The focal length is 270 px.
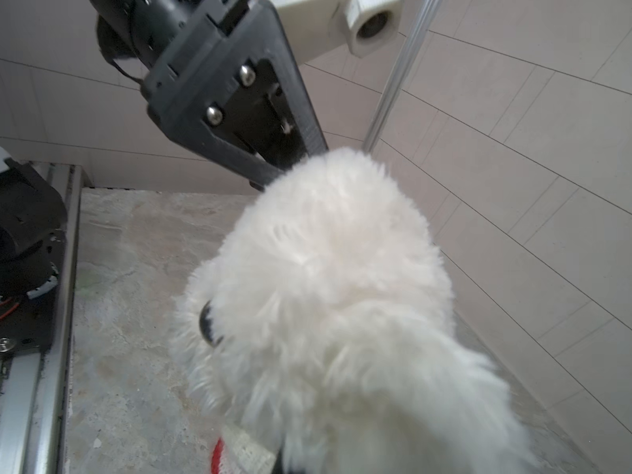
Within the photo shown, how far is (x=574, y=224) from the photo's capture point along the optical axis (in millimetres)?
499

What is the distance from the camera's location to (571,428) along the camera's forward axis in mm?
491

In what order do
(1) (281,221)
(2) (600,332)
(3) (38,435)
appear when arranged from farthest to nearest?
1. (2) (600,332)
2. (3) (38,435)
3. (1) (281,221)

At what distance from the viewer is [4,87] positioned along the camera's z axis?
17.95 inches

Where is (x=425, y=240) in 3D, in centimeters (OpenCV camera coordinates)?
(3.3, 0.2, 8.2)

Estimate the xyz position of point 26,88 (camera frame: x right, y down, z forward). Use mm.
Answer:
(-497, -240, 469)

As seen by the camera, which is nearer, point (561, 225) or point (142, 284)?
point (142, 284)

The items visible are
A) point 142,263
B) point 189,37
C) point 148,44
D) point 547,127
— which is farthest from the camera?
point 547,127

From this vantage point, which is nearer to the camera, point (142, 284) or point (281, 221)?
point (281, 221)

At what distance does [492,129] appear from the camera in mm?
605

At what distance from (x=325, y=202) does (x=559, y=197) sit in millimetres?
634

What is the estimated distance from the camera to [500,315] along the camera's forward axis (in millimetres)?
589

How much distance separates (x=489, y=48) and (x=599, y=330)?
0.57 meters

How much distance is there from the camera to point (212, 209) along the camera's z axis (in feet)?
2.01

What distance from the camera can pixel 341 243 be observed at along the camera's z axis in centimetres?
7.2

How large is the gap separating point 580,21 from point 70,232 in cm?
93.4

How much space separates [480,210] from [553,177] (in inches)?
5.33

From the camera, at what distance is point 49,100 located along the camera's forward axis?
0.49 m

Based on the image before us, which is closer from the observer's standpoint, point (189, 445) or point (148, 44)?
point (148, 44)

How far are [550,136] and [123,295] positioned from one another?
78.8 cm

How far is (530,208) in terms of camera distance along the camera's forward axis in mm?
550

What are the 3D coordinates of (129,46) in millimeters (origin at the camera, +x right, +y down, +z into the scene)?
(-112, -106, 165)

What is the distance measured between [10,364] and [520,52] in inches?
36.83
